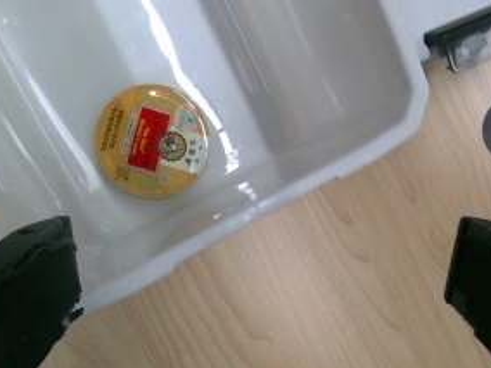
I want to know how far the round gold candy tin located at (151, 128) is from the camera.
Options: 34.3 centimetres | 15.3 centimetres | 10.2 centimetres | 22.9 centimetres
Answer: 22.9 centimetres
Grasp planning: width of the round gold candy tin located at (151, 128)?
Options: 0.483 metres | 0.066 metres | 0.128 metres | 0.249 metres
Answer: 0.066 metres
